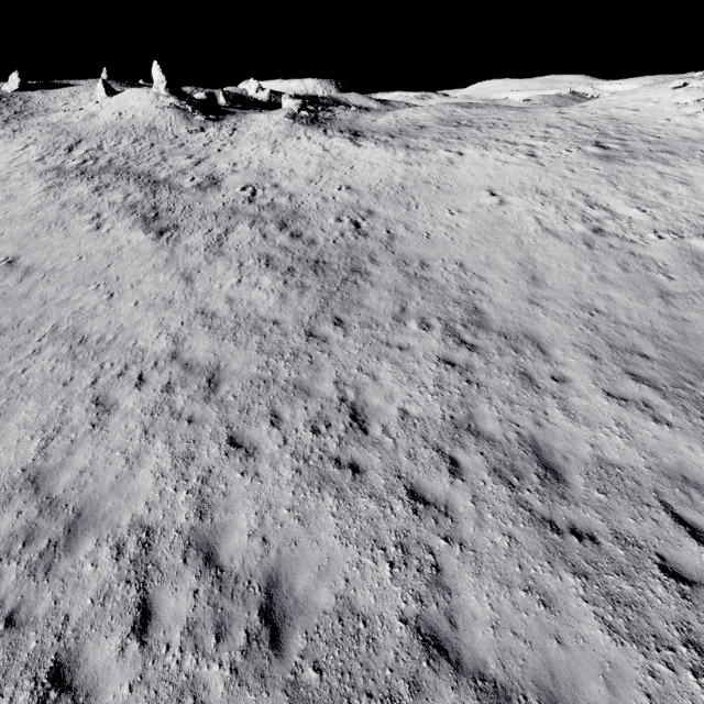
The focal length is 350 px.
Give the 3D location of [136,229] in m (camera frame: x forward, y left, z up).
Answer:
(17.19, 10.50, 5.99)

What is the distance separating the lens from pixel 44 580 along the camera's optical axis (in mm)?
5801

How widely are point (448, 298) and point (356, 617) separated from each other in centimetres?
960

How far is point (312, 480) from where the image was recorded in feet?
23.3

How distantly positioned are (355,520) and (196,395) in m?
5.21

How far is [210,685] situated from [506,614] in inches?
168

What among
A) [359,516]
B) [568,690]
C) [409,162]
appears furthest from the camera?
[409,162]

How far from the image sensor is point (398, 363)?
32.0 ft

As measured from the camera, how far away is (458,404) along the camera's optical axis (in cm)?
859

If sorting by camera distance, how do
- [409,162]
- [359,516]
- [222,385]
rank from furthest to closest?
[409,162] → [222,385] → [359,516]

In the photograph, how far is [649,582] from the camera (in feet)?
18.1

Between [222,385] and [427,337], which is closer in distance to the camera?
[222,385]

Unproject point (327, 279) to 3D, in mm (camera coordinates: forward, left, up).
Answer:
(13234, 931, 2709)

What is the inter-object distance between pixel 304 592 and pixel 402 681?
1768 millimetres

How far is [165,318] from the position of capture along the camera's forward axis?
11.7 meters

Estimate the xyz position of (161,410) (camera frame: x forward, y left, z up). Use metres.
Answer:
(8.66, 4.69, -1.45)

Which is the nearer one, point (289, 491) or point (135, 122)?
point (289, 491)

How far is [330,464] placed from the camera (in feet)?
24.1

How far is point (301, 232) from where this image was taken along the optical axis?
16.3 meters

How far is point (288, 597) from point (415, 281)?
10.5 m

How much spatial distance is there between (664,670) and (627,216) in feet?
60.2

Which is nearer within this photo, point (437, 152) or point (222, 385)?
point (222, 385)

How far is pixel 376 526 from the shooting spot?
20.7 ft
